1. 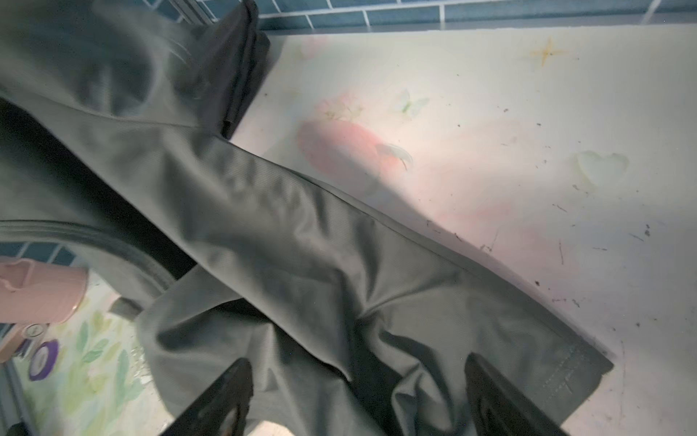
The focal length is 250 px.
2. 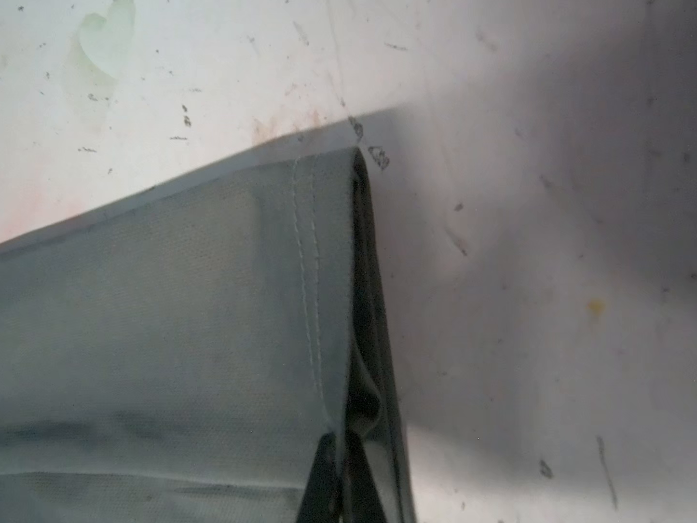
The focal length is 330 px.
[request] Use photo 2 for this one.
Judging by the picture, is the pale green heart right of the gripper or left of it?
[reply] left
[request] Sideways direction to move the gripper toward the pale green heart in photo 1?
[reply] right
